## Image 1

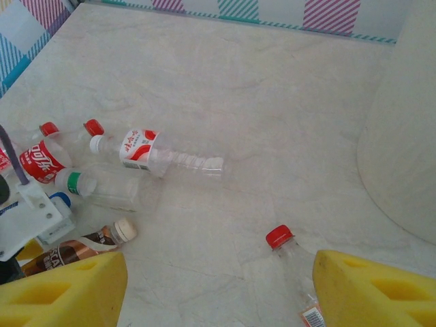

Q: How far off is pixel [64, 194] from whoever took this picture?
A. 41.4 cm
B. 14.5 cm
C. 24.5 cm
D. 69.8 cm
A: A. 41.4 cm
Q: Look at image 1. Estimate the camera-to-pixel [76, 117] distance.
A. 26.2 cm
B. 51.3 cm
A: B. 51.3 cm
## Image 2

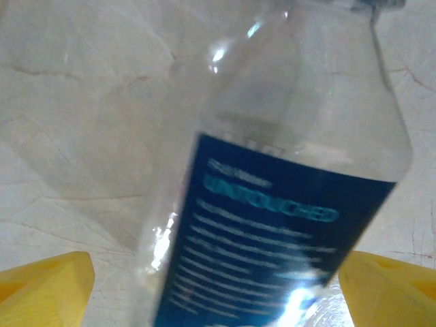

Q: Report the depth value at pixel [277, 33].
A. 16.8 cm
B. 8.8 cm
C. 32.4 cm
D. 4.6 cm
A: B. 8.8 cm
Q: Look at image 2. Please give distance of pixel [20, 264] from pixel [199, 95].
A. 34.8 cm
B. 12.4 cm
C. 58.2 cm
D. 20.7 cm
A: B. 12.4 cm
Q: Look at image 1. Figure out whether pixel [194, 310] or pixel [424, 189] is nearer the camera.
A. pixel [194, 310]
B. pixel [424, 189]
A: B. pixel [424, 189]
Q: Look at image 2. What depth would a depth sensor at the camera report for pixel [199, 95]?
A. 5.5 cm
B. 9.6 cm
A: B. 9.6 cm
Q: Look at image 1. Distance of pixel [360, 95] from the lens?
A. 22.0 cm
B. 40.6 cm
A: B. 40.6 cm
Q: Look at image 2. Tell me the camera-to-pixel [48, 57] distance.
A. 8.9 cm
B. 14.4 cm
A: A. 8.9 cm
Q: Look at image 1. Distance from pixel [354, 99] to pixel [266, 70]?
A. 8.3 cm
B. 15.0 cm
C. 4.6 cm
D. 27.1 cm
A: B. 15.0 cm
